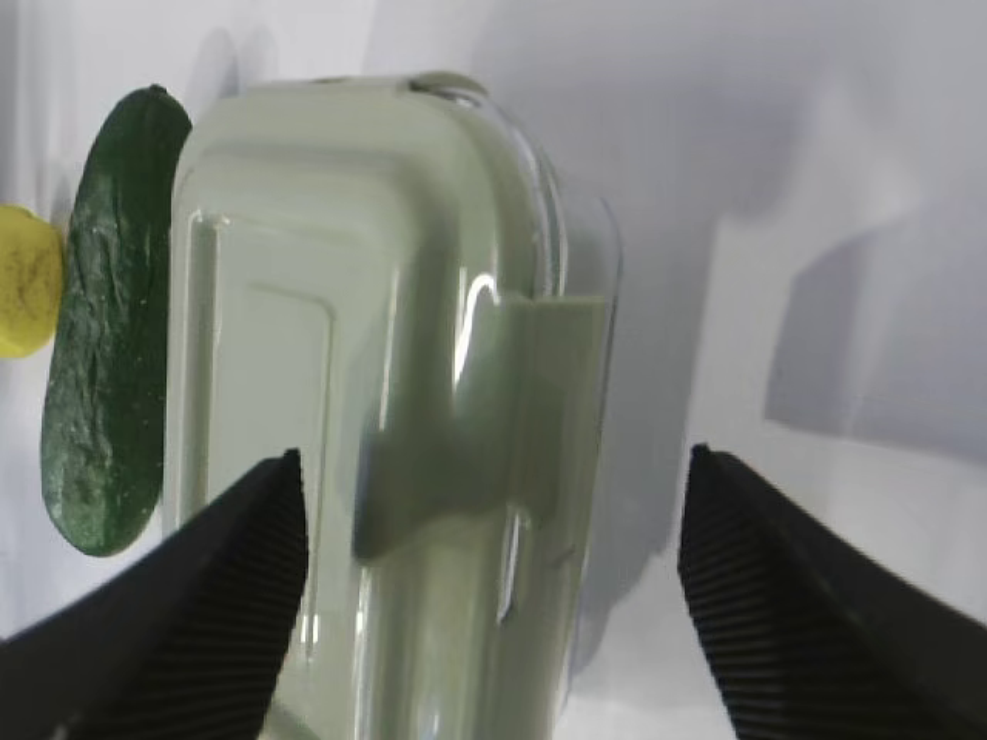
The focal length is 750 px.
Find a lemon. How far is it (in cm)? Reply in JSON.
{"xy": [28, 239], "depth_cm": 34.2}
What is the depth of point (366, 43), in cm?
21.1
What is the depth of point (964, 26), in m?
0.117
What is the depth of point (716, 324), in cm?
14.7
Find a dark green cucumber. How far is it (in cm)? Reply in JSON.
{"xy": [104, 401], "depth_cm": 26.3}
